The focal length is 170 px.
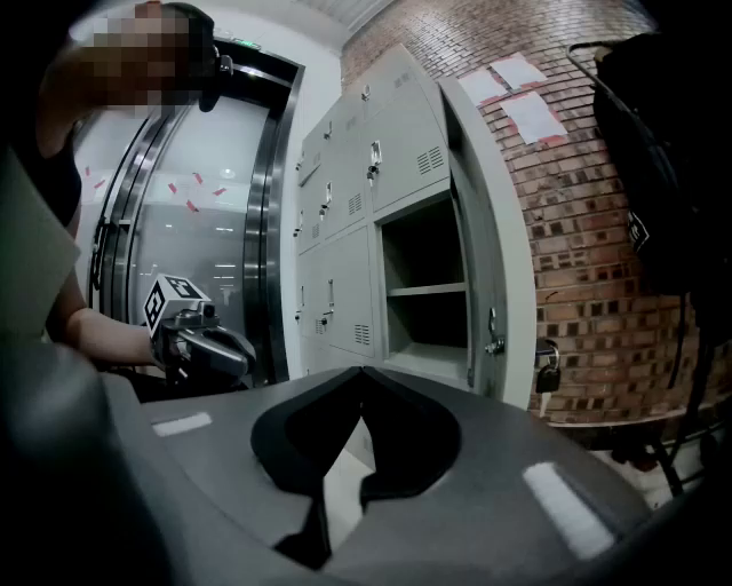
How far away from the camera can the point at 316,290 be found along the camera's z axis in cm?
75.5

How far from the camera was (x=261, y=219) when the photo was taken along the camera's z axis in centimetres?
95.5

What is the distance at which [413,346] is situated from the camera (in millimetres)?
567

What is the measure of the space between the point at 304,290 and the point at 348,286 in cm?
35.5

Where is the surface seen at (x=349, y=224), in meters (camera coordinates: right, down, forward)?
(-0.061, -0.230, 0.589)

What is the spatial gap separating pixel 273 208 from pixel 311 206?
25.8 centimetres

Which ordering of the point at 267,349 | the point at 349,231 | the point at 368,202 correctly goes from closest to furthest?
the point at 368,202
the point at 349,231
the point at 267,349

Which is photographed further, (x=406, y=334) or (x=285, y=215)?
(x=285, y=215)

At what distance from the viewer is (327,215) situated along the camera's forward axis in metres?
0.69

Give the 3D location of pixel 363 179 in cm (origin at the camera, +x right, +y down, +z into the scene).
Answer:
(-1.2, -38.1, 53.7)

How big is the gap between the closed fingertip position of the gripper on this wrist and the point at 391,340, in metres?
0.43

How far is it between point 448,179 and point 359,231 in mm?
308

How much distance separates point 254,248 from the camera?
93.2 cm

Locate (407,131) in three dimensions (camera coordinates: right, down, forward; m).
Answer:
(0.121, -0.467, 0.396)

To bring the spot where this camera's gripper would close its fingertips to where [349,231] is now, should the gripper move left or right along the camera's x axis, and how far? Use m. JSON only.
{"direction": "left", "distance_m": 0.053}

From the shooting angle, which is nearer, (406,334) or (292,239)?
(406,334)

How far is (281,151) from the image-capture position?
0.88 metres

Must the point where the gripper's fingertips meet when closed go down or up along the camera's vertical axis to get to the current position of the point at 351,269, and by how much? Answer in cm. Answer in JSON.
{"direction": "up", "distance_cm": 12.2}

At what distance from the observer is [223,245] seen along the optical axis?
32.89 inches

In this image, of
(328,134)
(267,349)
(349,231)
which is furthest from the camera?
(267,349)

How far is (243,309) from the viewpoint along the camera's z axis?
890mm

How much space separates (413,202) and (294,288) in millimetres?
756

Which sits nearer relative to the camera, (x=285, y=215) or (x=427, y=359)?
(x=427, y=359)

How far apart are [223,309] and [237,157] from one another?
3.424 feet

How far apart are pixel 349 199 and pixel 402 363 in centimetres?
57.1

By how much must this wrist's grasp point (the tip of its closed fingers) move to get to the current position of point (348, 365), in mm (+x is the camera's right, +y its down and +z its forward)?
(-59, 224, 492)

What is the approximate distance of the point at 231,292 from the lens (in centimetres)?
85.7
